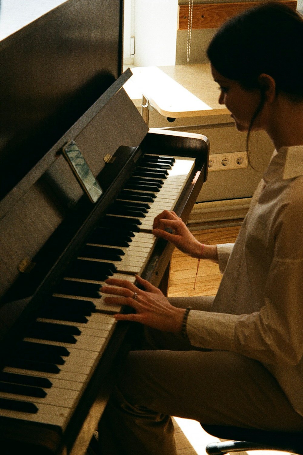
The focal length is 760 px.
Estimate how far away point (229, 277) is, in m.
1.52
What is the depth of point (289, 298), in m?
1.30
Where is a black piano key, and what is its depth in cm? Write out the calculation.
Position in the image: (32, 365)
Endpoints: (6, 362), (60, 370)
Size in pixels = √((60 − 6)² + (370 − 362)²) = 55 px
Physical size ≈ 8.9 cm
Depth = focal length × physical size ÷ size in pixels = 760 × 8.9 ÷ 55 = 123.0 cm
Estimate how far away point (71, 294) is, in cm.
141.5
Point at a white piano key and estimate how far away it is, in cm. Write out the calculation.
Position in the image: (79, 325)
Endpoints: (37, 319), (111, 327)
Size in pixels = √((111 − 37)² + (327 − 319)²) = 74 px
Physical size ≈ 13.2 cm
Depth = focal length × physical size ÷ size in pixels = 760 × 13.2 ÷ 74 = 135.6 cm
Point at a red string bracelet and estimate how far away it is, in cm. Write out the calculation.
Position in the image: (198, 264)
Endpoints: (193, 288), (203, 243)
Size in pixels = √((203 − 193)² + (288 − 243)²) = 46 px
Physical size ≈ 10.8 cm
Depth = focal length × physical size ÷ size in pixels = 760 × 10.8 ÷ 46 = 178.4 cm
